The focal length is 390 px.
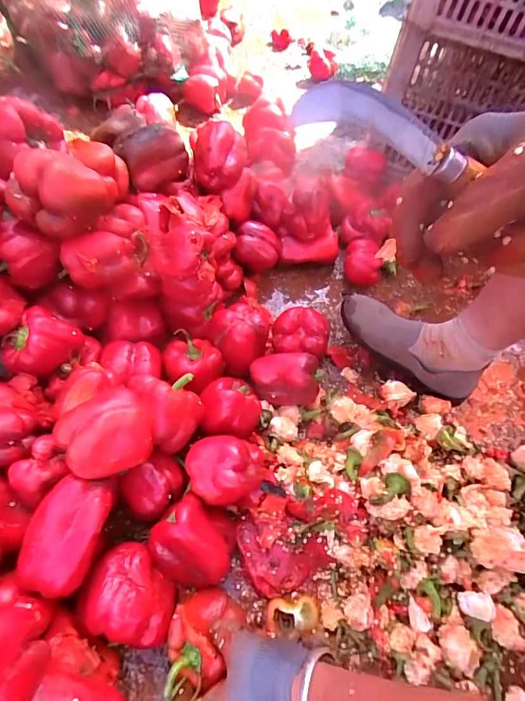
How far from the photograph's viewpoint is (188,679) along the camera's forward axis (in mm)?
394

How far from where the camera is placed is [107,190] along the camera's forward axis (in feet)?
1.676

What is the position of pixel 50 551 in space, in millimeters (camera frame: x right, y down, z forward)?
(-197, 186, 365)

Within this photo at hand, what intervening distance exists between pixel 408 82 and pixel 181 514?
0.851 metres

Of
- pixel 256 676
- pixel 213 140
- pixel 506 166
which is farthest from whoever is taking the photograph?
pixel 213 140

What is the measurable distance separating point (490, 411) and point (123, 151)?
2.269 ft

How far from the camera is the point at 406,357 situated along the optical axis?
59.5 cm

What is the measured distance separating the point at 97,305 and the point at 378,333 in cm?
41.1

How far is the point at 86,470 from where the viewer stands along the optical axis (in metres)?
0.384

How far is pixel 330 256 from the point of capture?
72.8cm

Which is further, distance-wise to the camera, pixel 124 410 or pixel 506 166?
pixel 124 410

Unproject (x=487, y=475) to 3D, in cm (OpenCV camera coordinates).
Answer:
(31.4, 17.4, 54.9)

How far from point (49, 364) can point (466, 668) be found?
584mm

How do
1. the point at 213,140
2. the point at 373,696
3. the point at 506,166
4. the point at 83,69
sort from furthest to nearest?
the point at 83,69 > the point at 213,140 > the point at 373,696 > the point at 506,166

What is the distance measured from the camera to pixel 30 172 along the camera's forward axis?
446 mm

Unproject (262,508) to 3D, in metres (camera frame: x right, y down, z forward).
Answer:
(0.000, 0.203, 0.504)

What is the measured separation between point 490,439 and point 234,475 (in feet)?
1.351

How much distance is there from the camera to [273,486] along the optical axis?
0.493 meters

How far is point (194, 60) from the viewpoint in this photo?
100.9cm

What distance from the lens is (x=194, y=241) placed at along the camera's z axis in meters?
0.512

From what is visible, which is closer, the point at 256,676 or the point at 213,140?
the point at 256,676

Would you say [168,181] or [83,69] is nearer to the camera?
[168,181]

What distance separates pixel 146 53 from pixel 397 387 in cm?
92.1
